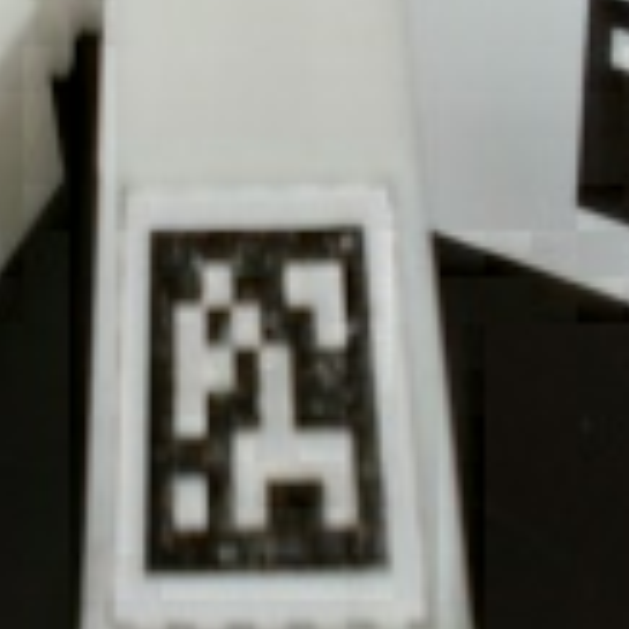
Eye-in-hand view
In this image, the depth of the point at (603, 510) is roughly 17.9 cm.
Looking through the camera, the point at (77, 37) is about 20.4 cm away.
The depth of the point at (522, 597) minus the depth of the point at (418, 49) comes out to -3.8 cm.
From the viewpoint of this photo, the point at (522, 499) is 17.8 cm away.
